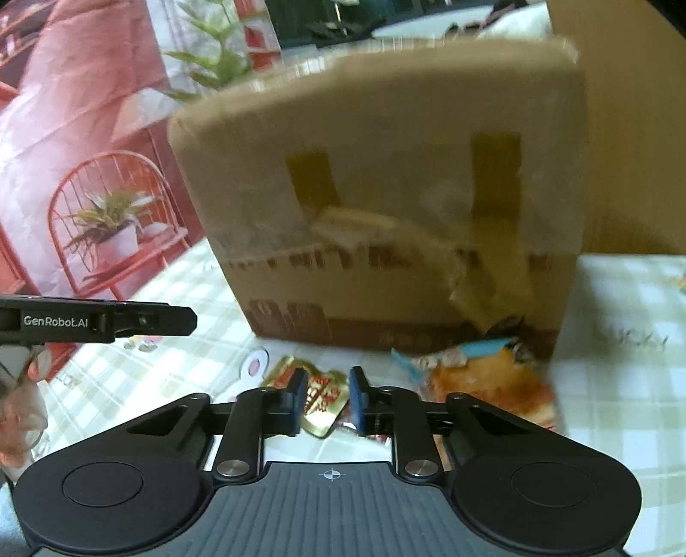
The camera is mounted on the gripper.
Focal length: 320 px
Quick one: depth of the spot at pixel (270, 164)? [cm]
The estimated depth of the spot at pixel (270, 164) from the camera is 19.3 cm.
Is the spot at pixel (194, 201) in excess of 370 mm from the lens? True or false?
False.
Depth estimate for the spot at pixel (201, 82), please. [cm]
From the lens, the spot at pixel (201, 82) is about 76.1 cm away.
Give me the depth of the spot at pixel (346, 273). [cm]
The camera sees the spot at pixel (346, 273) at a depth of 22.9 cm.
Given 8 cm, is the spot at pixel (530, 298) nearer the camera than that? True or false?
False.
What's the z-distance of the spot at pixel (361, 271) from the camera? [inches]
The distance from the camera to the spot at pixel (361, 271) is 8.8 in.
